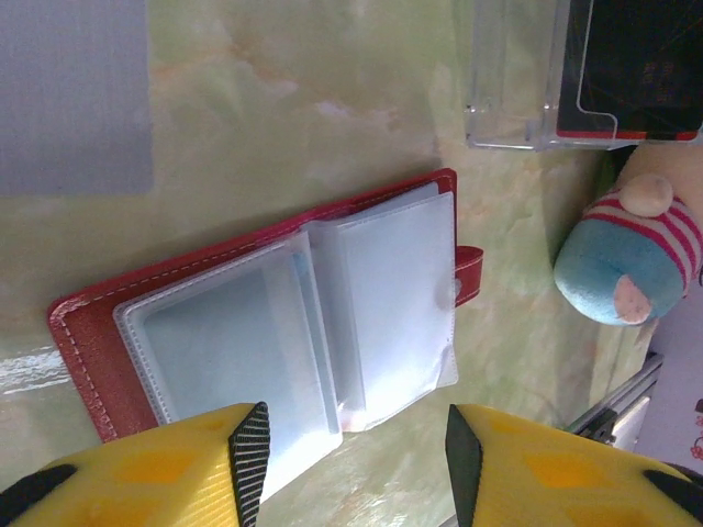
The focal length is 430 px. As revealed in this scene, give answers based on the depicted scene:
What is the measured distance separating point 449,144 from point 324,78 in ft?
0.243

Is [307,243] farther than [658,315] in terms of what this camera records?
No

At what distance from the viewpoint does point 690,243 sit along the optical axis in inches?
9.89

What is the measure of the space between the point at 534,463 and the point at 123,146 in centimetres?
11.5

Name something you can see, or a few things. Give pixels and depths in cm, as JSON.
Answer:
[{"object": "open red card holder", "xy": [275, 329], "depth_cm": 14.0}, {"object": "worktop", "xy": [330, 110], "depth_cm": 14.9}]

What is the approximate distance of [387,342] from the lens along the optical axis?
6.94 inches

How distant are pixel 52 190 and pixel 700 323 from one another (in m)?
0.787

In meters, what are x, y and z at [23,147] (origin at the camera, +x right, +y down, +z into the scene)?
(-0.075, -0.026, 0.098)

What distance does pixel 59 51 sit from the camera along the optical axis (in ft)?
0.319

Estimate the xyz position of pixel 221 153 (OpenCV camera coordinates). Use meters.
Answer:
(-0.039, -0.033, 0.128)

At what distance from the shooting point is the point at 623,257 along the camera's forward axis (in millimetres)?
250

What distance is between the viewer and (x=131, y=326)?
11.4 cm

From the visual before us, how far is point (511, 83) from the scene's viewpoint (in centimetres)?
21.3

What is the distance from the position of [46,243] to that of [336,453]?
0.152 metres

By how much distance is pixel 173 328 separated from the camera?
0.121m

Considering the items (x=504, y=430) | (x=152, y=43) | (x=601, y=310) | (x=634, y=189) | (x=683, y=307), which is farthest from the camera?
(x=683, y=307)

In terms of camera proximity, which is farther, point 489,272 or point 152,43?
point 489,272

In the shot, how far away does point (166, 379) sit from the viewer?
12.4 cm
